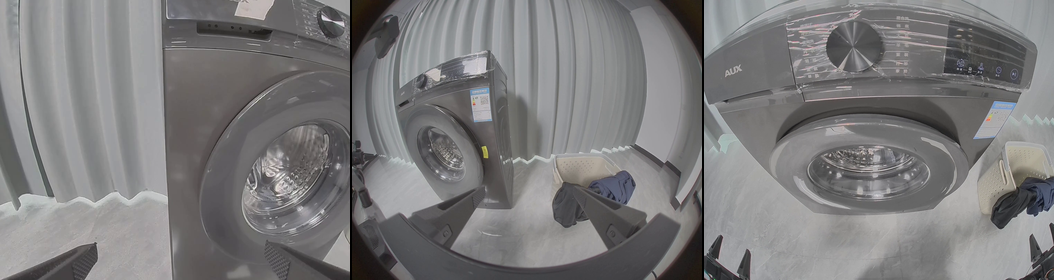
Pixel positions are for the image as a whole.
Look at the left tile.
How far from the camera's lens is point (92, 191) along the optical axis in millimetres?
946

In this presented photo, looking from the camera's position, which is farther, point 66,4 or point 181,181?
point 66,4

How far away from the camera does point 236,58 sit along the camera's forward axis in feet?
0.869

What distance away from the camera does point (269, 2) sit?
23.0 cm

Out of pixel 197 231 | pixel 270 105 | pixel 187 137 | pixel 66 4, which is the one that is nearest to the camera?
pixel 270 105

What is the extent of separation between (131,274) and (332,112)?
806mm

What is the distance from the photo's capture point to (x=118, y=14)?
27.53 inches

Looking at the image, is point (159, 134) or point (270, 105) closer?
point (270, 105)

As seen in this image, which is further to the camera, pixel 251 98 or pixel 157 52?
pixel 157 52

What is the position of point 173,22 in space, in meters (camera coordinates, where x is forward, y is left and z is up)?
(0.242, 0.003, 0.173)

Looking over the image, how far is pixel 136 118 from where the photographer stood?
2.884 feet

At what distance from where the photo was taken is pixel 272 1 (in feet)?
0.754

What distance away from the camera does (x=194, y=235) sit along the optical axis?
15.23 inches

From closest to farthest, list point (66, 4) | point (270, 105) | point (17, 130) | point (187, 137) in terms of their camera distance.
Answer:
1. point (270, 105)
2. point (187, 137)
3. point (66, 4)
4. point (17, 130)

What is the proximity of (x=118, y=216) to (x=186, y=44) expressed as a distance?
35.61 inches

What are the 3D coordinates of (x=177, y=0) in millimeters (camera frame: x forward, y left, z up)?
(230, -3, 206)

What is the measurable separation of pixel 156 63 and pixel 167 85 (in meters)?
0.559

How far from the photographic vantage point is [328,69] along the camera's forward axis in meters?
0.264

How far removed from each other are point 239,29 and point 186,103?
144 millimetres

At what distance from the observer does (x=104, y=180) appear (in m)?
0.985

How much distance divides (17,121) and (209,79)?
1.034m

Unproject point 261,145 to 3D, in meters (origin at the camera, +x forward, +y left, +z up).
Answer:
(0.297, -0.151, -0.008)

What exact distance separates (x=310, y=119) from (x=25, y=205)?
1449mm
